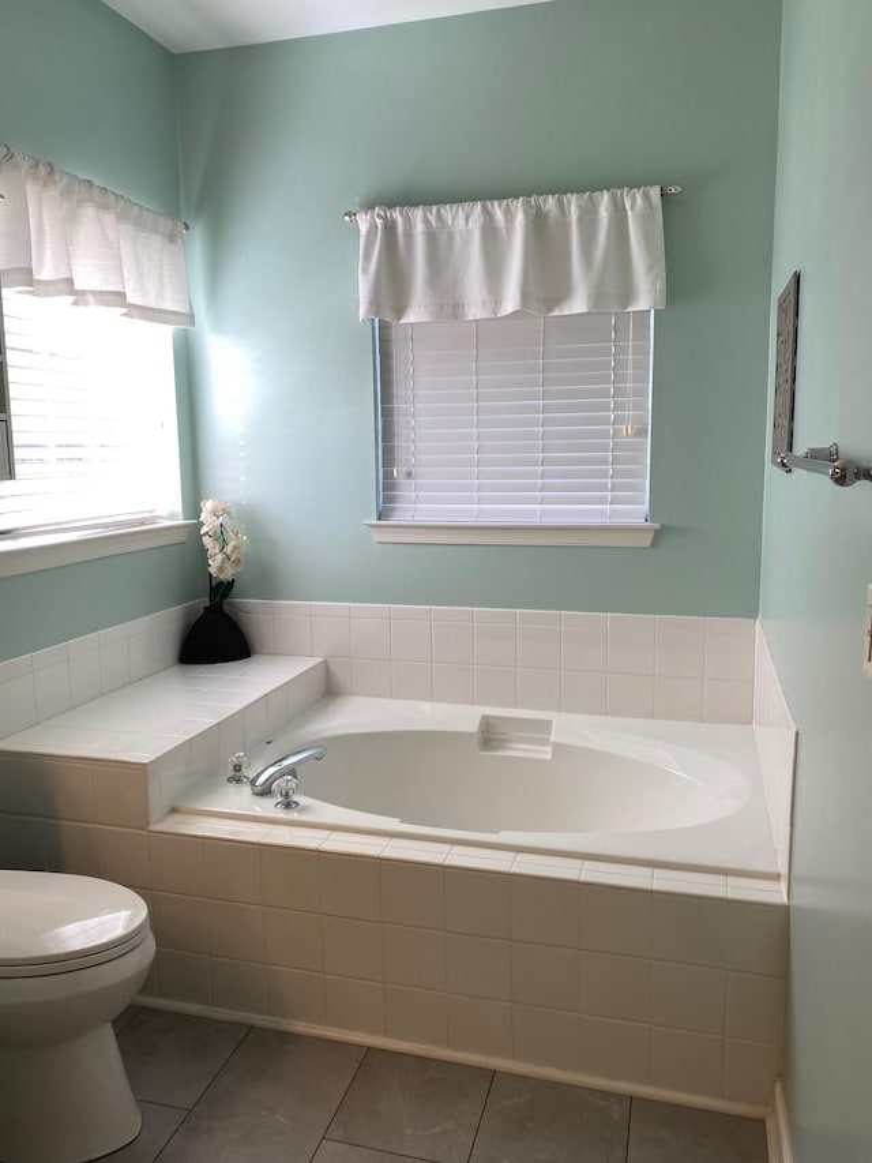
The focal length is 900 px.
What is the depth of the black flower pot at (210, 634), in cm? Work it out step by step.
Endpoints: (178, 651), (251, 651)
Actual size ≈ 25.9 cm
Apparent size = 251 − 178 = 73 px
Distance from the camera = focal length × actual size / apparent size = 900 × 25.9 / 73 = 319.3 cm
